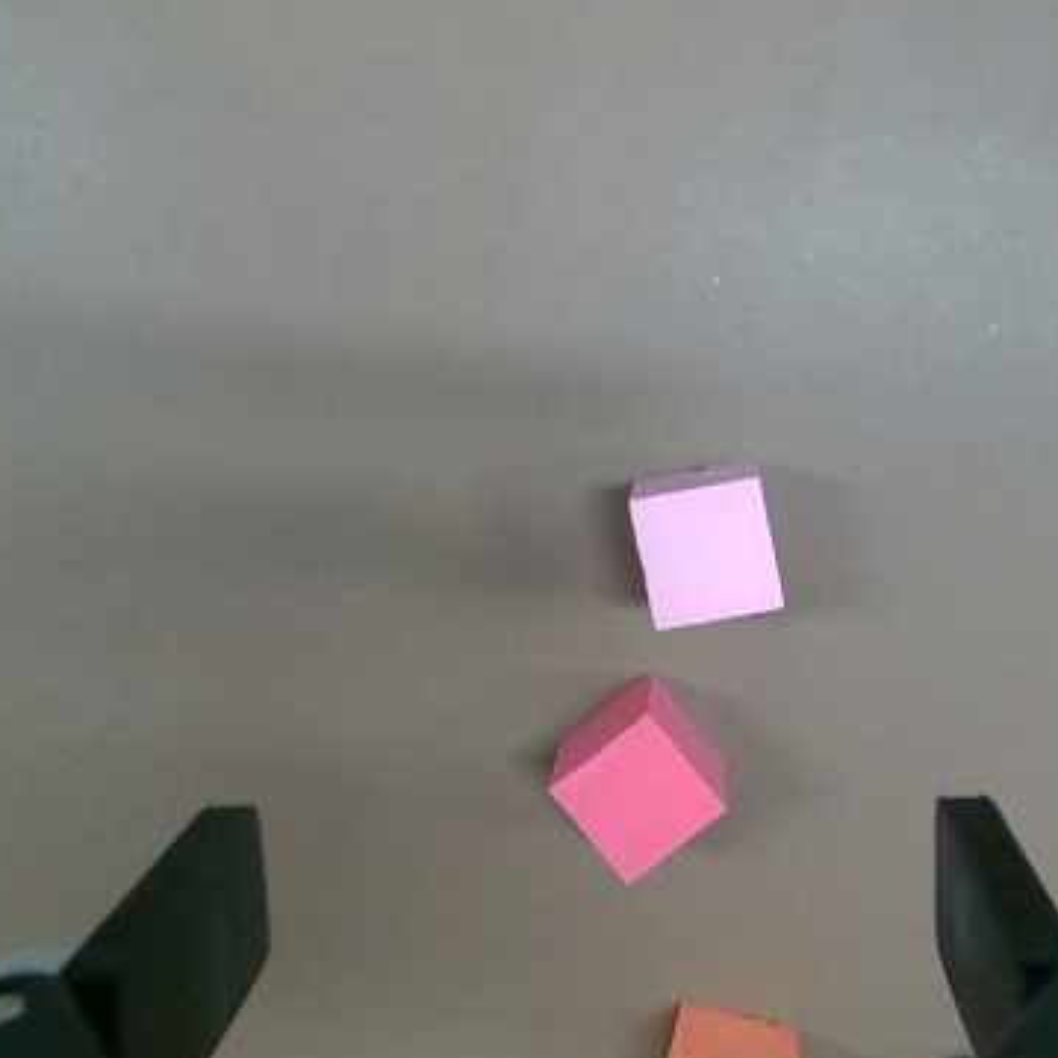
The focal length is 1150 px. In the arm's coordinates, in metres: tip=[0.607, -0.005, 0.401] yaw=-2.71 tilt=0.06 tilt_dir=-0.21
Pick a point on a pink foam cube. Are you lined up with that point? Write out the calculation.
Pink foam cube: pixel (702, 526)
Spot straight below the gripper: (687, 453)
Gap right in the image ≈ 0.008 m
Gap up in the image ≈ -0.025 m
Image right, in the arm's axes = (cos(yaw), sin(yaw)) = (cos(-2.71), sin(-2.71)) = (-0.908, -0.418)
Image up, in the arm's axes = (-sin(yaw), cos(yaw)) = (0.418, -0.908)
Move = gap right · image right + gap up · image up = 0.008 · (-0.908, -0.418) + (-0.025) · (0.418, -0.908) = (-0.018, 0.019) m
Goal = tip + move = (0.607, -0.005) + (-0.018, 0.019) = (0.589, 0.014) m
Distance to move = √((-0.018)² + 0.019²) = 0.026 m
Lined up (within 0.02 m)? 0.026 ≥ 0.02, so no
